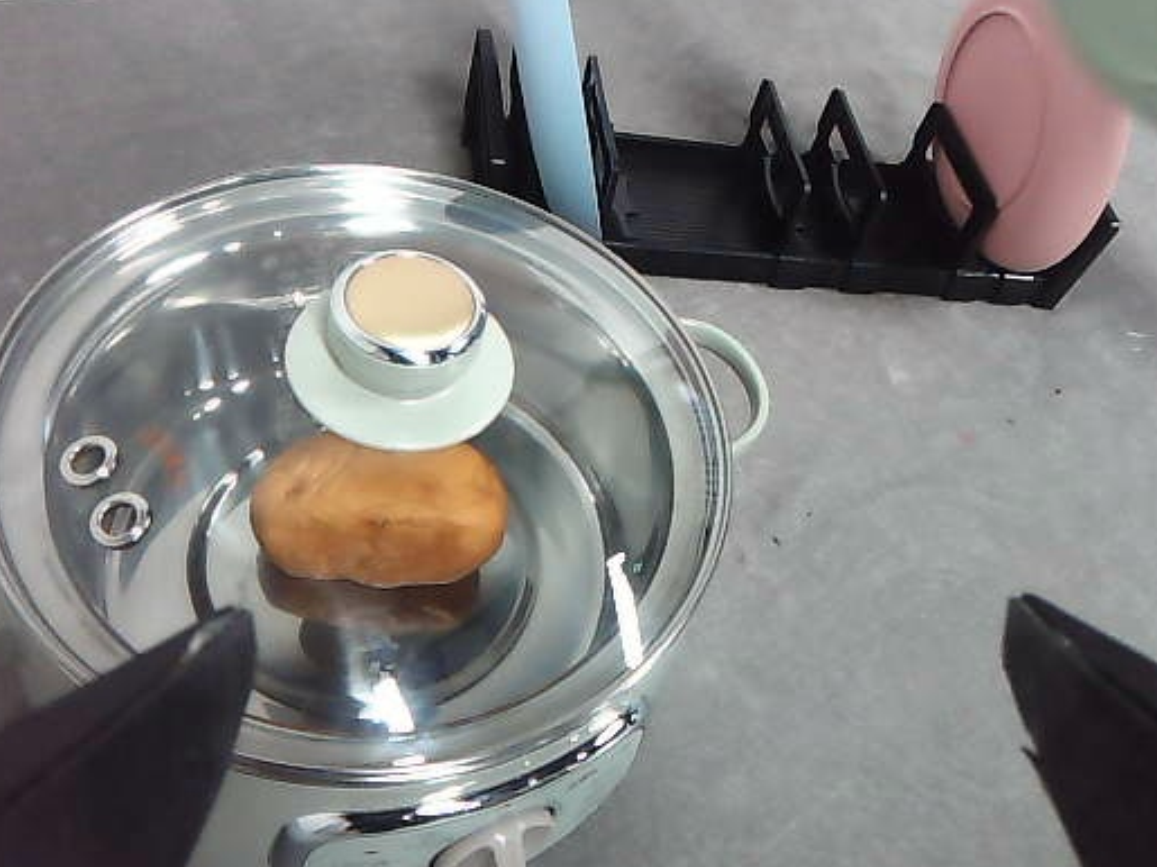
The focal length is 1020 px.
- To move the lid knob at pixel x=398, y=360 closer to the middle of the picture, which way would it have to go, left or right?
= right
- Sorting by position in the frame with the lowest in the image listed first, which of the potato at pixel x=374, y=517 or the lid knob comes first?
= the potato
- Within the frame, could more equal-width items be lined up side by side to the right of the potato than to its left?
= yes
